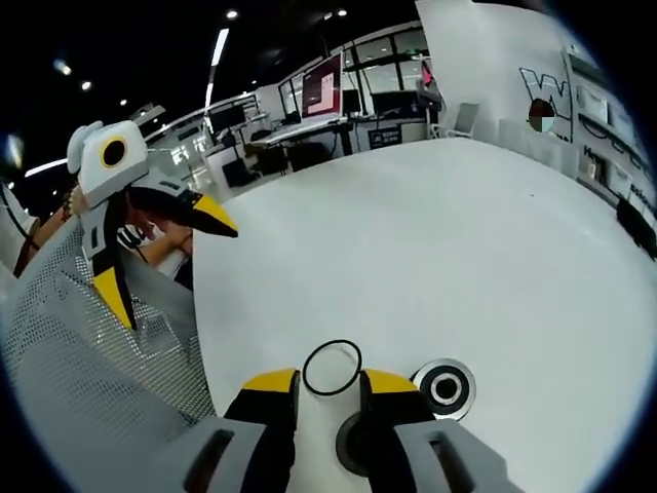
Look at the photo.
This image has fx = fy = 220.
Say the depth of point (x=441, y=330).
approx. 14.7 cm

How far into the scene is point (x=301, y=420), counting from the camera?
approx. 11.4 cm

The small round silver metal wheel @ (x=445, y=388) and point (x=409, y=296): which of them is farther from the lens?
point (x=409, y=296)

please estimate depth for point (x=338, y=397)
approx. 12.4 cm

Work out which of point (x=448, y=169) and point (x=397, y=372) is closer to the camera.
point (x=397, y=372)

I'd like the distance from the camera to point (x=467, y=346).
approx. 13.1 cm

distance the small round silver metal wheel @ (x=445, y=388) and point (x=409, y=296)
approx. 9.2 cm

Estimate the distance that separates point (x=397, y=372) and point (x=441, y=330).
approx. 4.9 cm

